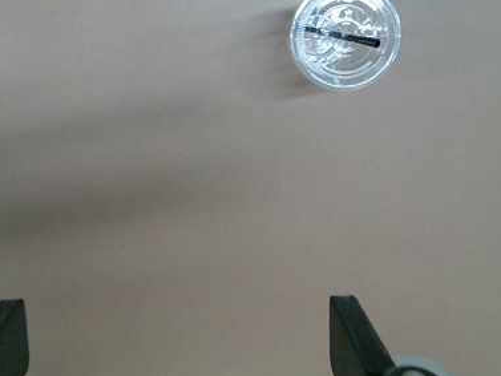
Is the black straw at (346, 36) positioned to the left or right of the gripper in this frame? right
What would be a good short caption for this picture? Clear plastic lid on a bare tabletop
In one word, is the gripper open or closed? Open
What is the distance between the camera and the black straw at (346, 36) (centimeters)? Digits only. 45.6
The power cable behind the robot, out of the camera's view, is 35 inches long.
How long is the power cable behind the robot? 35 inches
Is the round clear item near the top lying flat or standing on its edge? Lying flat
